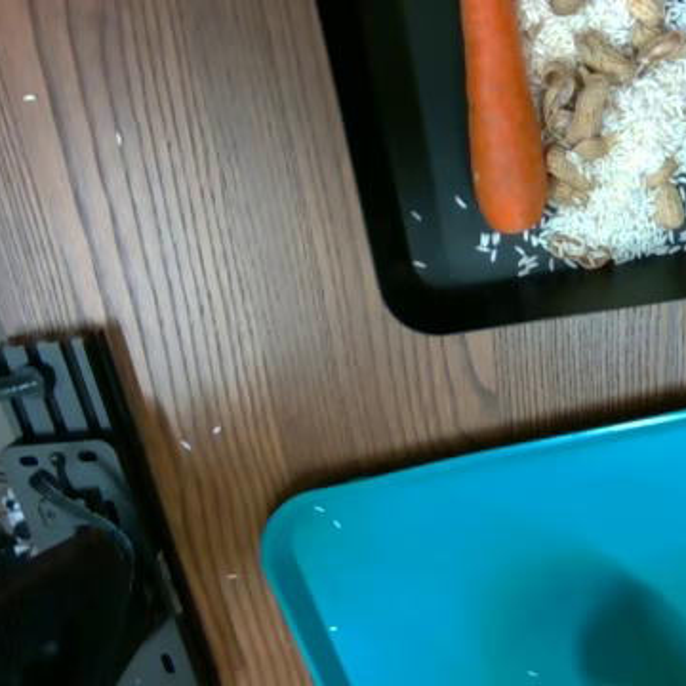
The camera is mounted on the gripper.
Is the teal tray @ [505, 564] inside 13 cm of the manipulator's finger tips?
no
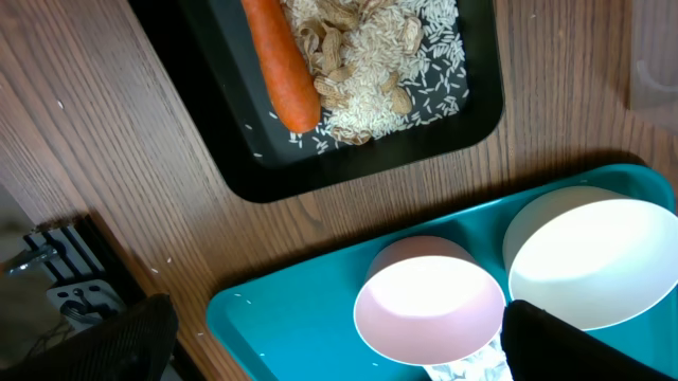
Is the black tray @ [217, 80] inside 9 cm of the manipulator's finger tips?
no
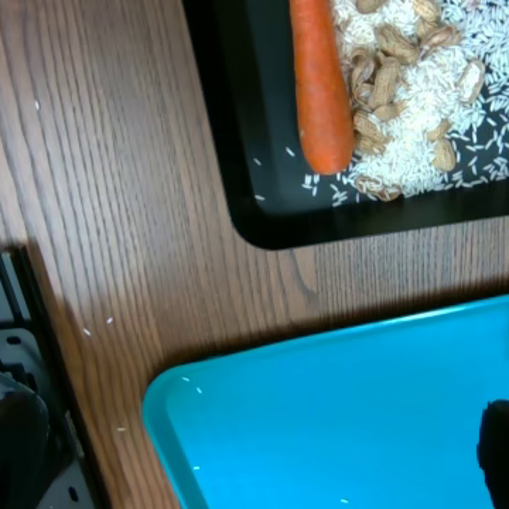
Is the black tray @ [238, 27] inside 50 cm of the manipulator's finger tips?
yes
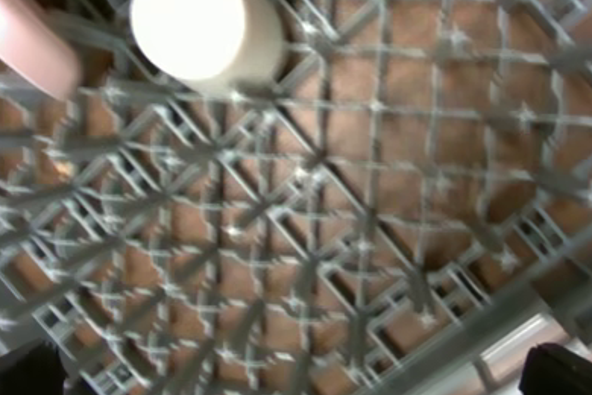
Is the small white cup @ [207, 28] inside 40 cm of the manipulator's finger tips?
yes
